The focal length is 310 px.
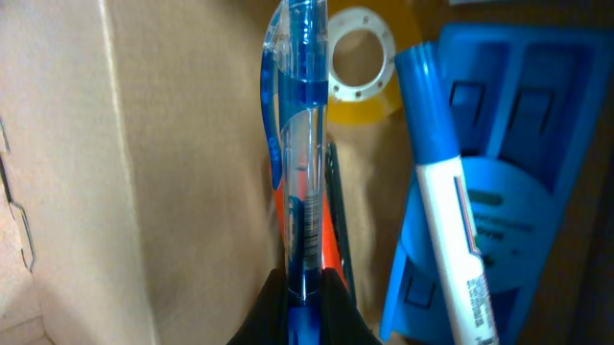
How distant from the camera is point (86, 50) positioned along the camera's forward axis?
0.07 meters

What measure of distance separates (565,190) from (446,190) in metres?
0.04

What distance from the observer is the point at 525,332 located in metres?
0.14

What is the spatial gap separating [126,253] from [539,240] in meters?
0.14

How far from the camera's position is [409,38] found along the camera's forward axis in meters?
0.12

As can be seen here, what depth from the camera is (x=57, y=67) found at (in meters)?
0.09

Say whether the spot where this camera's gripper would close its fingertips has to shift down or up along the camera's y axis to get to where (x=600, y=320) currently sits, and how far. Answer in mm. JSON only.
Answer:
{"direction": "down", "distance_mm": 24}

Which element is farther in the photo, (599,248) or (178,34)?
(599,248)

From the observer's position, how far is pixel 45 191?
12.2 centimetres

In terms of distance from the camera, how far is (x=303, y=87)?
68 millimetres

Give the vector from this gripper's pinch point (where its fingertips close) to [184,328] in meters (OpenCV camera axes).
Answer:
(-0.038, 0.015, 0.002)

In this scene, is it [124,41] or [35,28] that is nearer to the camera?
[124,41]

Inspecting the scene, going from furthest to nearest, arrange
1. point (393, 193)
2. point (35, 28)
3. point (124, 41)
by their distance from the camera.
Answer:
1. point (393, 193)
2. point (35, 28)
3. point (124, 41)

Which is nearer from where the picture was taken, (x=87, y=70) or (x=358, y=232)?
(x=87, y=70)

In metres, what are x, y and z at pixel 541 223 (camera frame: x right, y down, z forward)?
(0.082, 0.018, 0.109)

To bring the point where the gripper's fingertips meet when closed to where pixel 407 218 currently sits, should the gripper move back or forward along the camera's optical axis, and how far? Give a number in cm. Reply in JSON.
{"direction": "forward", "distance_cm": 3.3}

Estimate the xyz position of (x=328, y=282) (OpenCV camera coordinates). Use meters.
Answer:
(0.005, 0.028, 0.081)

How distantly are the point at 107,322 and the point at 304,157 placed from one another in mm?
98

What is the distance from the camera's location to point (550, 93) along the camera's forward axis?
10.5 centimetres

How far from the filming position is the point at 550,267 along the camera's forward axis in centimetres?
13.3

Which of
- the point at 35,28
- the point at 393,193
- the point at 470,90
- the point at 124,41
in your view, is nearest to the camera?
the point at 124,41

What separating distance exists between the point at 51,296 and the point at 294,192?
0.510 ft

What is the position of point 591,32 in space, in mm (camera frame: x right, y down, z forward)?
(91, -45, 99)

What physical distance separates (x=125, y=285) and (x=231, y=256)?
3.5 cm

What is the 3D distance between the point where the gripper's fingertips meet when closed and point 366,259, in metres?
0.08

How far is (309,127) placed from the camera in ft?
0.23

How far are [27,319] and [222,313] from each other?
136mm
